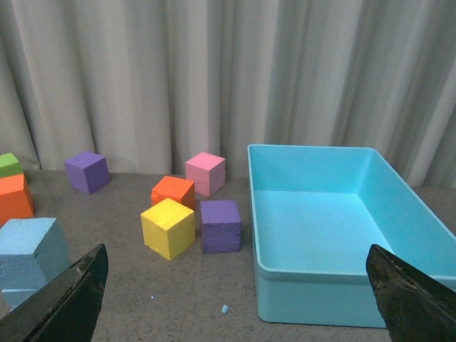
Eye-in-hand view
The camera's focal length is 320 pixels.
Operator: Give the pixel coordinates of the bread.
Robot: Bread not found
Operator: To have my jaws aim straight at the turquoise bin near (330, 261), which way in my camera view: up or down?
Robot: Down
